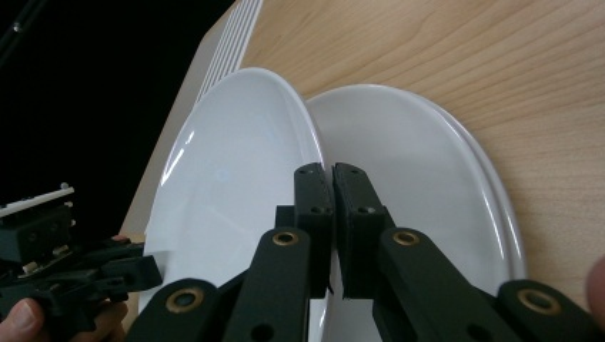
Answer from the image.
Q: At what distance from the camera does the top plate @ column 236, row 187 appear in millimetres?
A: Seen from the camera, the top plate @ column 236, row 187 lies at a depth of 198 mm.
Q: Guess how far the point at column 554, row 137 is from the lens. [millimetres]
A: The camera is separated from the point at column 554, row 137 by 109 mm.
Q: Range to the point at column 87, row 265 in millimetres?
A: The point at column 87, row 265 appears at a camera distance of 254 mm.
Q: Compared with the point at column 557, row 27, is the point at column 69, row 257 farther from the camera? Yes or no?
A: yes
